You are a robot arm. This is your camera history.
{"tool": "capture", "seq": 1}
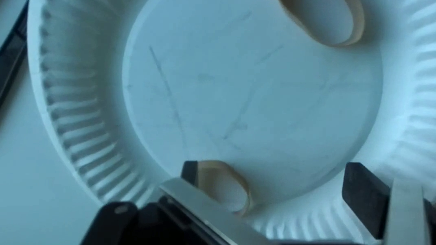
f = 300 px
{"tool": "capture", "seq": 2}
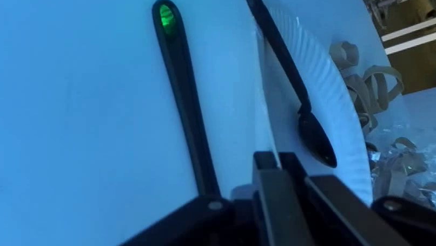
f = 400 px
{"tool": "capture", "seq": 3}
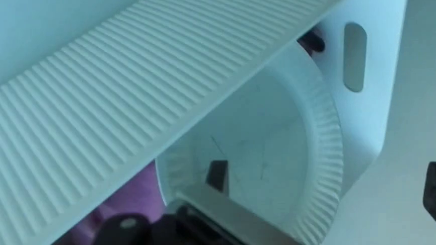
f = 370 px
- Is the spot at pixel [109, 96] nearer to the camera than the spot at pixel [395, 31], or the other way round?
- The spot at pixel [109, 96].
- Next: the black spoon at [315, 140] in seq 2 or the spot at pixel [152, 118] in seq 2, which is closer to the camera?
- The spot at pixel [152, 118] in seq 2.
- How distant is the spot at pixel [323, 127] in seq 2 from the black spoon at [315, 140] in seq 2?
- 0.010 m.
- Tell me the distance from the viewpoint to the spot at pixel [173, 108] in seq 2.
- 0.194 m.
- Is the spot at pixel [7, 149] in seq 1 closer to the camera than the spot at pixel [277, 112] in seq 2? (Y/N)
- Y.
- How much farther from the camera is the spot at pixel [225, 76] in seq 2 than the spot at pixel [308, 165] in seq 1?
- 0.055 m.
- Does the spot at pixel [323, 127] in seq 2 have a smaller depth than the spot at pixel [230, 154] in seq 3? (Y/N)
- Y.
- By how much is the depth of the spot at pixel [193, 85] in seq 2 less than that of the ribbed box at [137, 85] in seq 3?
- 0.041 m.
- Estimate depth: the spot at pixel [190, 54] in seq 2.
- 0.207 m.
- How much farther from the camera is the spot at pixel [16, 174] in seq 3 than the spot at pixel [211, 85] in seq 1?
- 0.051 m.
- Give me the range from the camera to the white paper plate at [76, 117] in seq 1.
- 0.179 m.
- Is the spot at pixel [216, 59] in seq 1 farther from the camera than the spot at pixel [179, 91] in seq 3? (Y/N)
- N.
